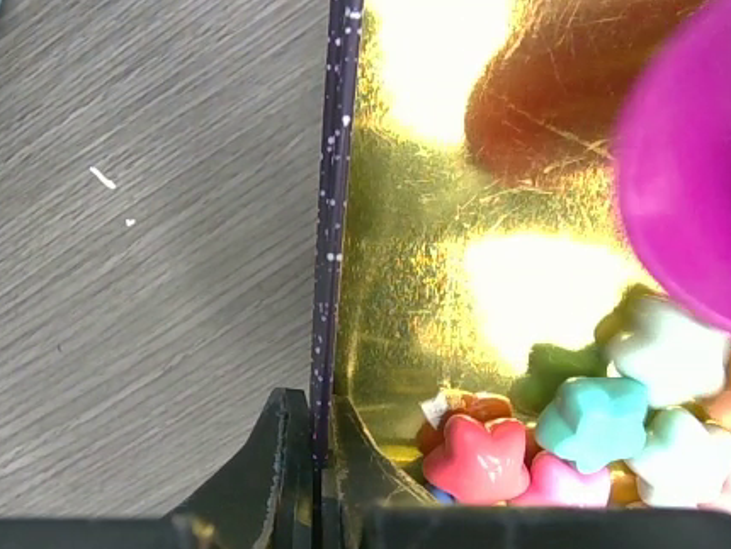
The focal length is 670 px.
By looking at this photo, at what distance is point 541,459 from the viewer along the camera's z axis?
0.153 metres

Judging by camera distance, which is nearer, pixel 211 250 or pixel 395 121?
pixel 395 121

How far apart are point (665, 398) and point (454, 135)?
0.075 m

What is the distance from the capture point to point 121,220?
220mm

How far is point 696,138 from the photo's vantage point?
0.123 m

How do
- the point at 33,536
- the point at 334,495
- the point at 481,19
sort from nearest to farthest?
the point at 33,536, the point at 334,495, the point at 481,19

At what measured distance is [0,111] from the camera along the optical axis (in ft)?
0.736

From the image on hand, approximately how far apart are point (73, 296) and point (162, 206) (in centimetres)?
4.3

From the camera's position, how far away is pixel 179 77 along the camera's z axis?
22.0 centimetres

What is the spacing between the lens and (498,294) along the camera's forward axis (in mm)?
158

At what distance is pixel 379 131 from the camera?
0.511 ft

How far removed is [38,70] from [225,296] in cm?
10.0

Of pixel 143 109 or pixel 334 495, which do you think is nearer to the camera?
pixel 334 495

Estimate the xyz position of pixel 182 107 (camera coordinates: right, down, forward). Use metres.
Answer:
(-0.060, -0.054, 0.219)

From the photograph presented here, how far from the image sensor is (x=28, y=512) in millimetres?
220

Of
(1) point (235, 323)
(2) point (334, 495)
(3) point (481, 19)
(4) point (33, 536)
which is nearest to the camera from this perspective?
(4) point (33, 536)

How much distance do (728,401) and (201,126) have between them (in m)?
0.169

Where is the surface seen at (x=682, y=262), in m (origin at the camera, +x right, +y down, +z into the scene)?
(0.056, -0.002, 0.121)

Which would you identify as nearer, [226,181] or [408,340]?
[408,340]

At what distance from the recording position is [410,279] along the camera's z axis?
15.8cm

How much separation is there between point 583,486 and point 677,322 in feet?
0.137

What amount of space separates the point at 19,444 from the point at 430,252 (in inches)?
6.38

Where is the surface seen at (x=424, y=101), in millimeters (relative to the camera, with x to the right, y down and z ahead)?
(13, -39, 154)
